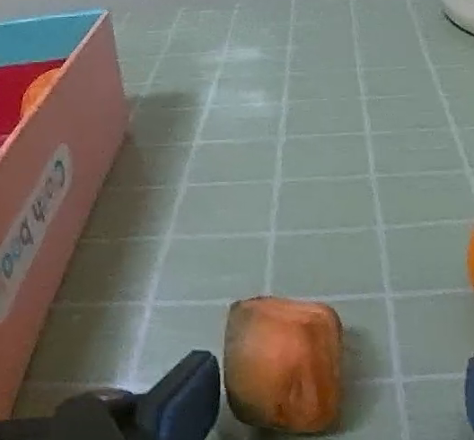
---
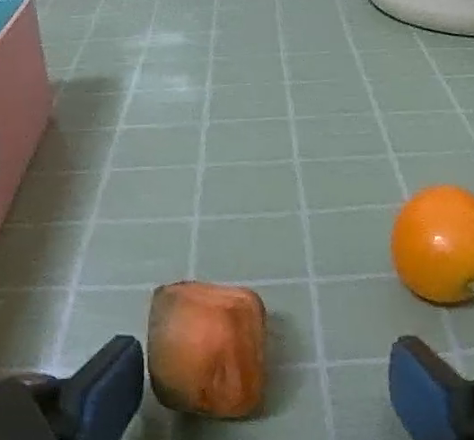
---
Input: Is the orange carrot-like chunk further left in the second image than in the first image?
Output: yes
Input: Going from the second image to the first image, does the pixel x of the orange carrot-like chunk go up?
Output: yes
